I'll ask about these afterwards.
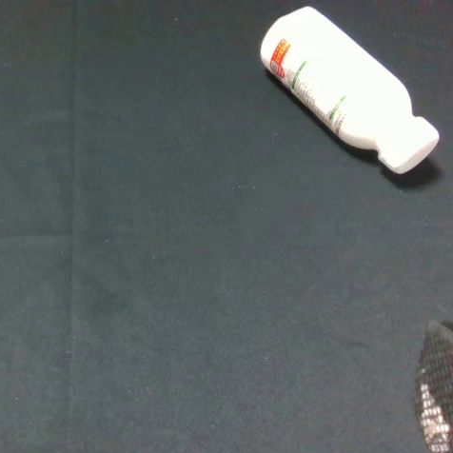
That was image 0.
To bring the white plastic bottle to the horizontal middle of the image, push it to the left.
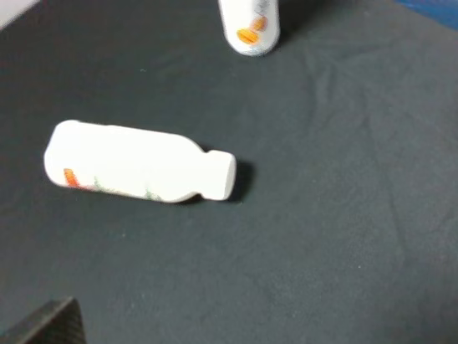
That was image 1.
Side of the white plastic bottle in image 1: left.
